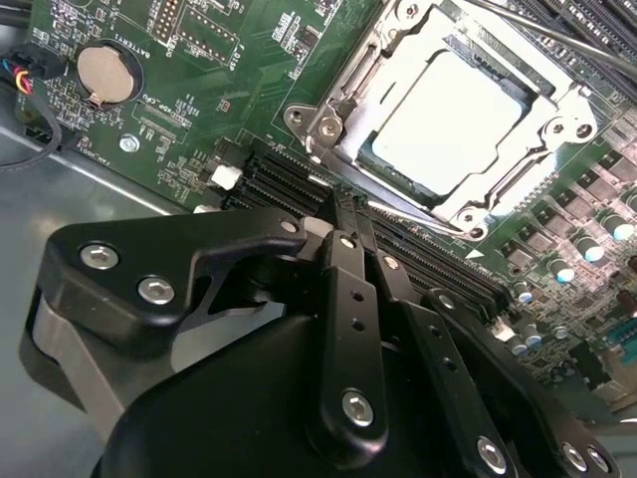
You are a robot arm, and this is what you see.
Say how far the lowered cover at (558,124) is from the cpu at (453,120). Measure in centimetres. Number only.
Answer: 3.9
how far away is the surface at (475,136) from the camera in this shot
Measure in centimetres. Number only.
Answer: 14.4
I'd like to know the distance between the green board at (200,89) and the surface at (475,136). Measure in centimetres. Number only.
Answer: 10.3
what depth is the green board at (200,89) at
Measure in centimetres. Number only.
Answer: 14.7
